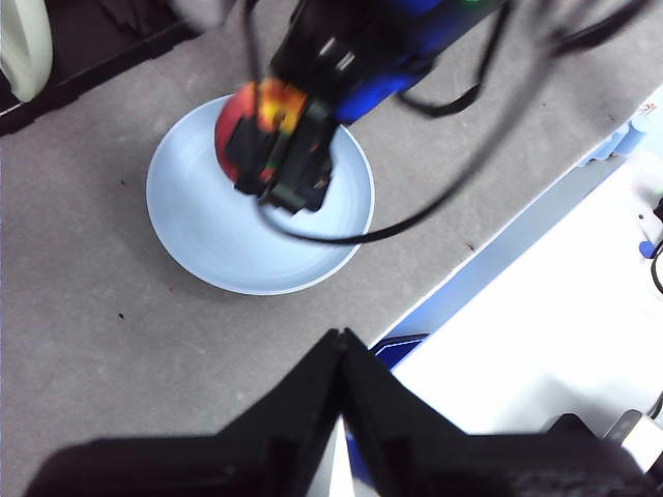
What's the camera's distance to the plate @ column 208, row 238? (in inches) A rough figure will do.
16
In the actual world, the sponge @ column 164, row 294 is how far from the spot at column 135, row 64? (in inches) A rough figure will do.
No sponge visible
Tell me the distance from the viewpoint to the spot at column 266, row 97. (in inches) A rough figure will do.
11
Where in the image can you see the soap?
Not in view
